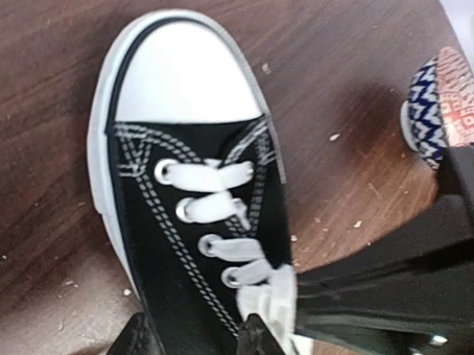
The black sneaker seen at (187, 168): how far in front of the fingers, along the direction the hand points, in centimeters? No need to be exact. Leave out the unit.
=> 5
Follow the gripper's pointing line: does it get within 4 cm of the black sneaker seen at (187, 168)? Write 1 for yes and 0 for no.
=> 1
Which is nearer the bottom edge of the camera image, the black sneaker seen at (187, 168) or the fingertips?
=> the fingertips
